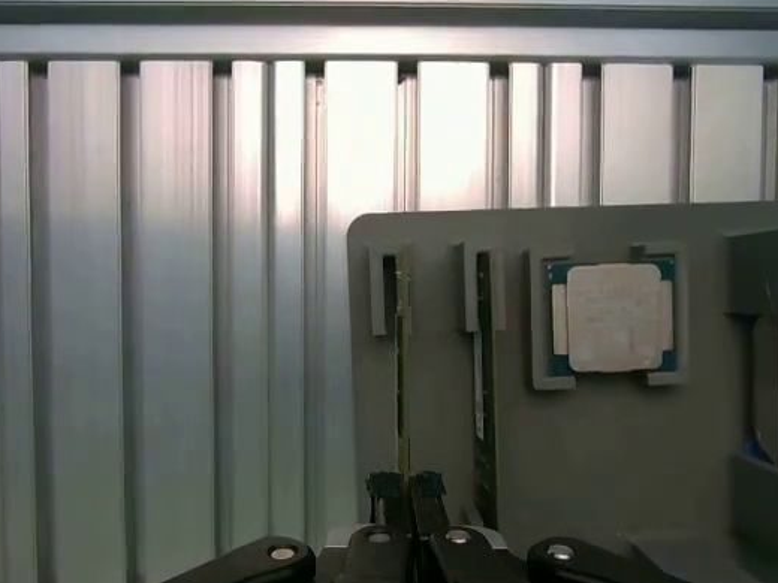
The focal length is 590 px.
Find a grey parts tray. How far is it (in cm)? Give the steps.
Position in the image: (596, 456)
Opposite edges: (354, 384), (748, 371)
Apparent size = √((748 − 354)² + (384 − 371)²) = 394 px
Physical size ≈ 16.7 cm
Depth = focal length × physical size ÷ apparent size = 590 × 16.7 ÷ 394 = 25.0 cm
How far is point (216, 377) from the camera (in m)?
0.256
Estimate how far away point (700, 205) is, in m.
0.246
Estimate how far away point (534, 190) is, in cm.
25.3
